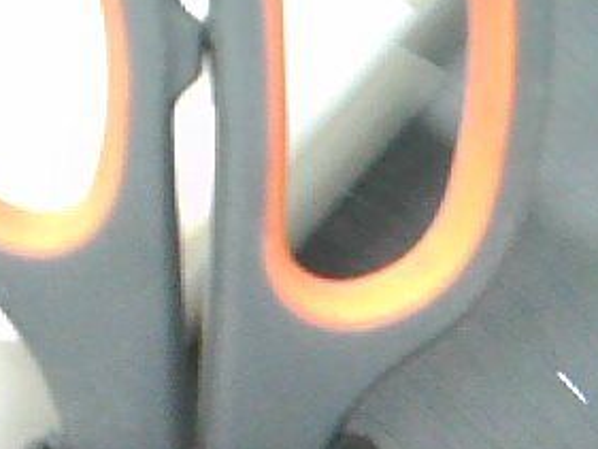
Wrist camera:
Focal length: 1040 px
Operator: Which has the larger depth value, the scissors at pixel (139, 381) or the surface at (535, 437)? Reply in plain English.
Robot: It's the surface at (535, 437).
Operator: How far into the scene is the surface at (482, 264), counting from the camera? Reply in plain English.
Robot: Estimated at 10.3cm.
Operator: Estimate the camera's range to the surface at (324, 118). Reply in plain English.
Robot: It's roughly 23.2cm from the lens.
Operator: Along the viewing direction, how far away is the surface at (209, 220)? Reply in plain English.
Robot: I'd say 10.1cm.
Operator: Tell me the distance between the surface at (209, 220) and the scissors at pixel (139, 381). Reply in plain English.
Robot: It's about 1.7cm.
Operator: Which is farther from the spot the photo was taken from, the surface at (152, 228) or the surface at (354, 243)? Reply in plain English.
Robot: The surface at (354, 243), I'd say.
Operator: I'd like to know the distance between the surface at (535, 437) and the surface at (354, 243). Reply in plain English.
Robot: Around 12.2cm, point to point.
